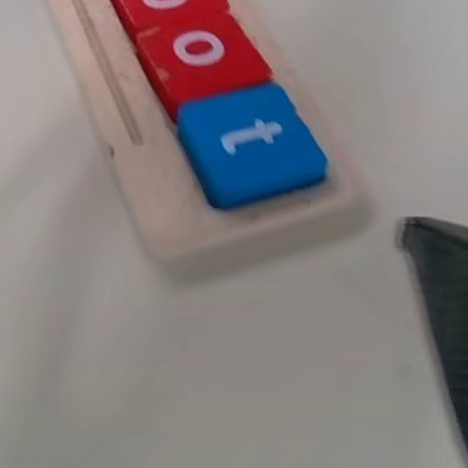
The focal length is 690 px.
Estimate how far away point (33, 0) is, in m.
0.23
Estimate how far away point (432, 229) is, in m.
0.10
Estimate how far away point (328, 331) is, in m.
0.16
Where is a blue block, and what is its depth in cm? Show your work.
Pixel: (247, 143)
Edges: (190, 161), (305, 127)
Size in pixels = √((305 - 190)² + (161 - 127)²) = 120 px
True size ≈ 3.3 cm
Distance = focal length × true size / size in pixels = 690 × 3.3 / 120 = 19.0 cm
